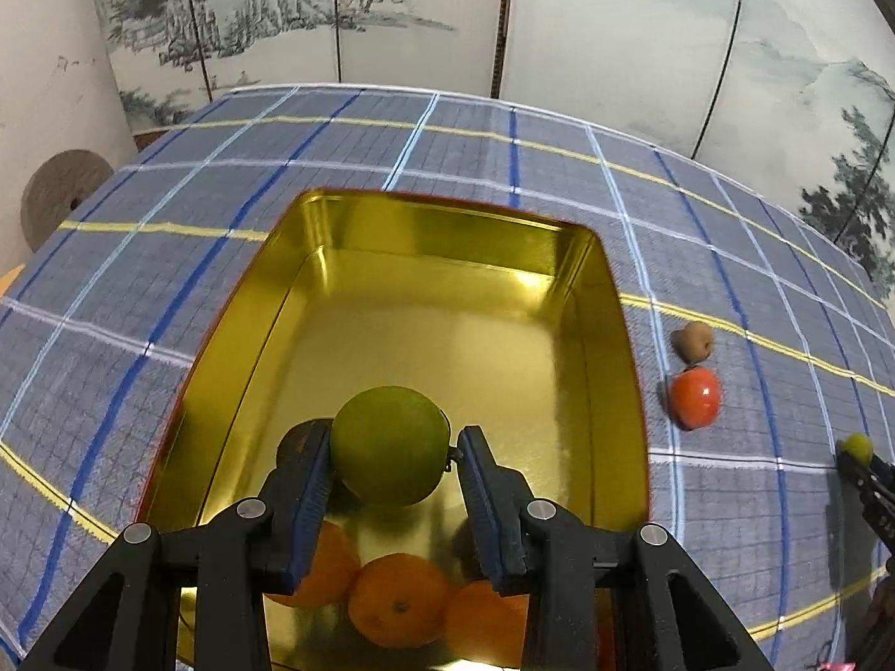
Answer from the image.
When the orange and the gold tin are compared by camera distance, the farther is the gold tin.
When the green fruit and the checked cloth are compared by camera distance, the farther is the checked cloth.
The real width of the green fruit is roughly 34 mm.
The vector from the orange at x=399, y=601 to the gold tin at x=437, y=260 has a length of 192 mm.
